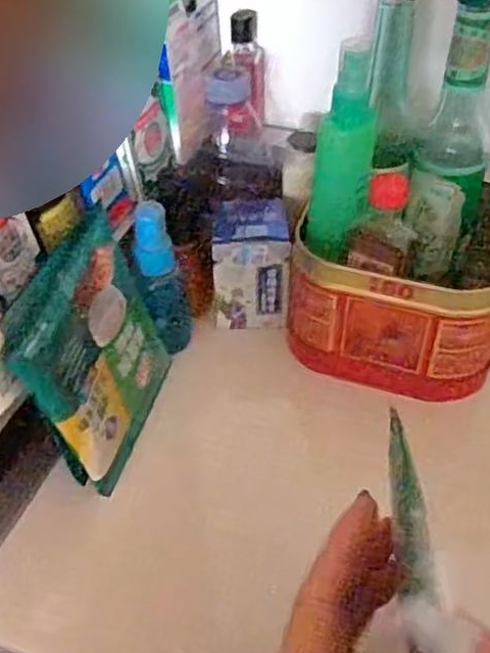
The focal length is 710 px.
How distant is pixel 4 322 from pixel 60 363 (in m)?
0.044

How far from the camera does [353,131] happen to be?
0.422m

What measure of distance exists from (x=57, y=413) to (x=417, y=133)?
0.291m

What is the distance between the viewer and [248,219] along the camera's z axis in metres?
0.486

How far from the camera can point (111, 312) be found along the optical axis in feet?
1.437

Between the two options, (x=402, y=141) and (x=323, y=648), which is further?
(x=402, y=141)

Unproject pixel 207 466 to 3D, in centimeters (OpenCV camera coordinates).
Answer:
(-3.2, 12.0, 60.2)

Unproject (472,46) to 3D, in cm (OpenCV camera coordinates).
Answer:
(13.4, -16.5, 42.0)

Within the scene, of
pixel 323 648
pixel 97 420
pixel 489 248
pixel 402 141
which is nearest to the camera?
pixel 323 648

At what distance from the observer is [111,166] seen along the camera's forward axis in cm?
47.1

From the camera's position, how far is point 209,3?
513 mm

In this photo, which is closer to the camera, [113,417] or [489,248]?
[113,417]

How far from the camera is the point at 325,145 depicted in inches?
16.82

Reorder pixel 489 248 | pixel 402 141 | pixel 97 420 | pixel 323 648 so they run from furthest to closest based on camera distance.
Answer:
1. pixel 489 248
2. pixel 402 141
3. pixel 97 420
4. pixel 323 648

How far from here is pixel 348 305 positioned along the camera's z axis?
1.489ft

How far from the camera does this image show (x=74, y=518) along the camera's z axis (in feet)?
1.811

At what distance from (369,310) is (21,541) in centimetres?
30.8

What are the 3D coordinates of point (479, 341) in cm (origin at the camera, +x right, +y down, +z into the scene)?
(15.2, 1.0, 45.7)

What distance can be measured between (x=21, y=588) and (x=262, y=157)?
0.367 meters

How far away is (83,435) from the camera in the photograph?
41.0cm

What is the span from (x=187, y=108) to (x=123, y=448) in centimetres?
24.9

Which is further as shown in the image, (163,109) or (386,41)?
(163,109)

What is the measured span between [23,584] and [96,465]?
15.9 cm
